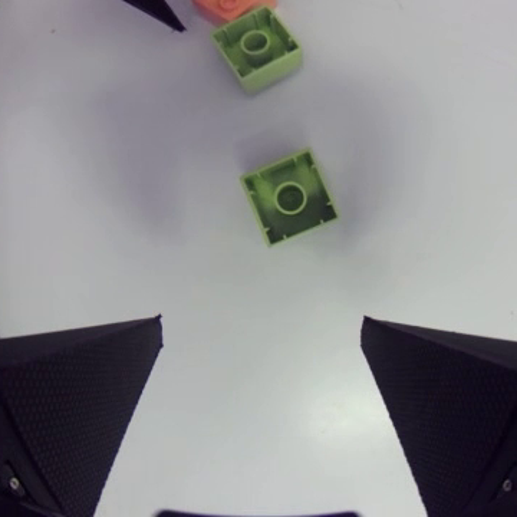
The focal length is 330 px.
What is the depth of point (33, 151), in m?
0.17
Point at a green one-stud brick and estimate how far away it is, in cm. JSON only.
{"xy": [286, 191], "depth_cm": 13.5}
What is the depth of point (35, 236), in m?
0.17
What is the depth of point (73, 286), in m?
0.17
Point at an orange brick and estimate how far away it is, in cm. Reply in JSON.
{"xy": [219, 12], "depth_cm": 12.9}
